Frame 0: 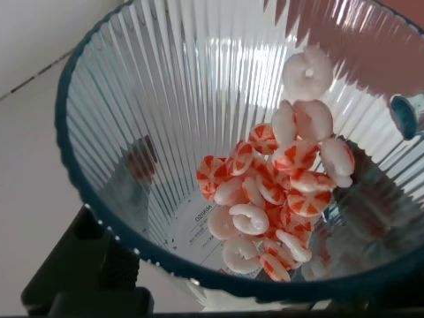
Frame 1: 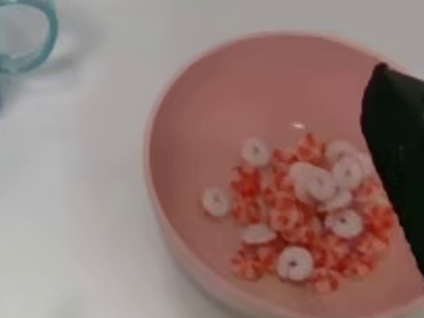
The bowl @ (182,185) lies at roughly 14.0 inches from the camera.
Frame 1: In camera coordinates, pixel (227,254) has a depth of 14.2 inches.
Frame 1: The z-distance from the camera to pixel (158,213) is 11.7 inches.
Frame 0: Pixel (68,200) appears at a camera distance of 15.2 inches.
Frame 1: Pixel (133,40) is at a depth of 17.0 inches.
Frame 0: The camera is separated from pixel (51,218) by 14.9 inches.
